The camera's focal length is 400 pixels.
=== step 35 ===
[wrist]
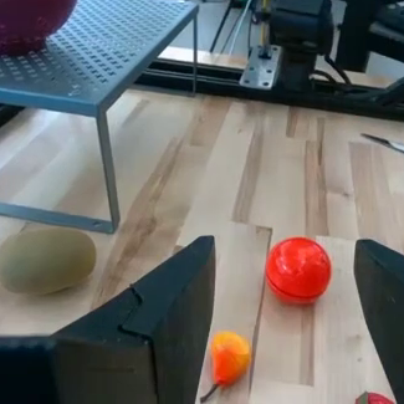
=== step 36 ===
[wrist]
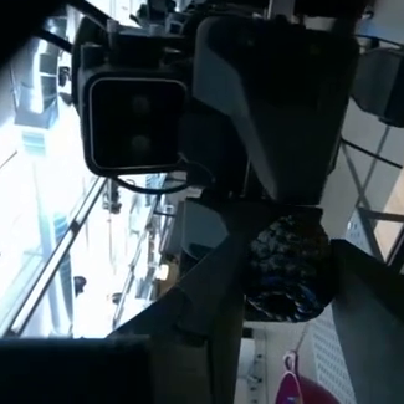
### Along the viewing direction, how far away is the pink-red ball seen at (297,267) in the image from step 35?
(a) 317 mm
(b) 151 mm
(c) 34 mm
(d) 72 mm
(a)

